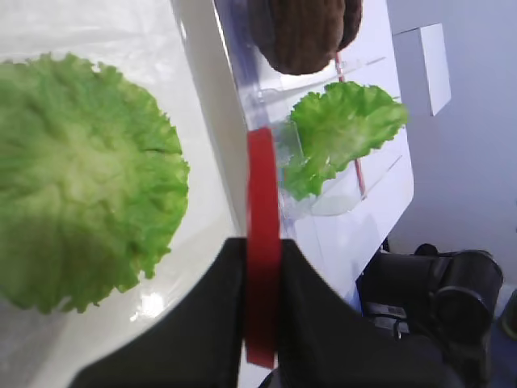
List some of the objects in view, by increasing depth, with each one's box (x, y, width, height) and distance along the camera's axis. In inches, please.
green lettuce leaf: [0, 54, 189, 259]; 7.4 in
white tray: [0, 0, 237, 388]; 9.3 in
brown bread bun: [338, 0, 25, 51]; 10.9 in
brown bread bun: [248, 0, 98, 75]; 11.1 in
green lettuce leaf: [284, 82, 125, 118]; 12.5 in
clear plastic container: [216, 0, 185, 225]; 12.8 in

